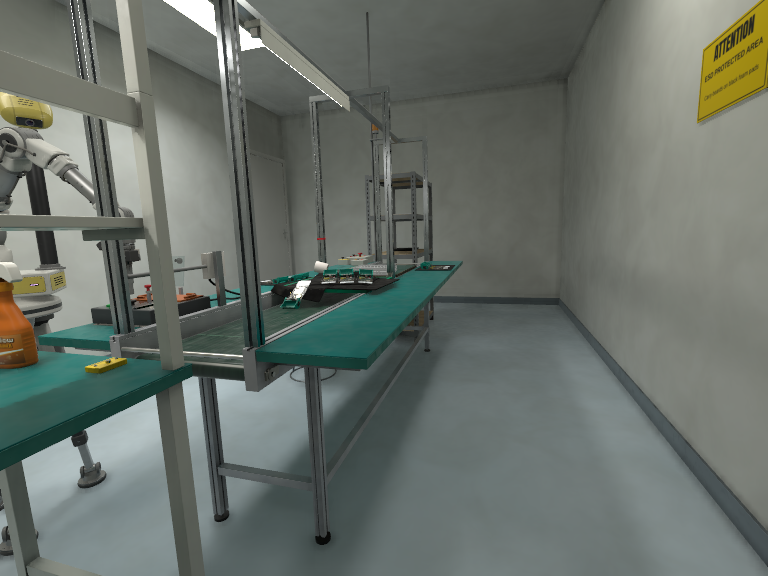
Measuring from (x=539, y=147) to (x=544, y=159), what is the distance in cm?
15.8

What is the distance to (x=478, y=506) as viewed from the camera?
1.387m

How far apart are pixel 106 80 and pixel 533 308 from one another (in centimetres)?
479.0

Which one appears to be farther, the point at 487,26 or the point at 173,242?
the point at 173,242

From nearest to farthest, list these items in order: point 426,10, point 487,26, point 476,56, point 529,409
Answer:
point 529,409
point 426,10
point 487,26
point 476,56

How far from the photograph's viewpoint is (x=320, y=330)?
102.2 cm

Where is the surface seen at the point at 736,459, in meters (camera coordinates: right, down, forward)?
(1.187, 0.577, 1.274)

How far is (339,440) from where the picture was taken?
1858 millimetres

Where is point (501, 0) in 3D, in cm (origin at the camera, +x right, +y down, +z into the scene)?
(88.8, -217.3, 286.0)

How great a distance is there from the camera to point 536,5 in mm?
2940

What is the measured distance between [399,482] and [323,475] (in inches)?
17.23

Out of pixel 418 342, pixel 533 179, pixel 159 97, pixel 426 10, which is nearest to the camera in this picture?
pixel 418 342

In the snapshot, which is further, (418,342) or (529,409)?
(418,342)

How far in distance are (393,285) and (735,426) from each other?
134.9 centimetres

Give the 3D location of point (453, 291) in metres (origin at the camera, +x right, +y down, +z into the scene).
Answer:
(0.950, 0.048, 5.175)

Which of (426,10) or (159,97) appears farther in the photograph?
(159,97)

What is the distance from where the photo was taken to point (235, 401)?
2.334 meters

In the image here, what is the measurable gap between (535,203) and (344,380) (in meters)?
3.463

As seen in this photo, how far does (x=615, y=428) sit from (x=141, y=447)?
7.683 ft

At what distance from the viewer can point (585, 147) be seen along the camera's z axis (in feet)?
11.477

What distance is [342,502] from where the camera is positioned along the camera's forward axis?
1.431 m

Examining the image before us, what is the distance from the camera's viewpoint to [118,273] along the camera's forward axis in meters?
0.971

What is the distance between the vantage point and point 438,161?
4.969 meters
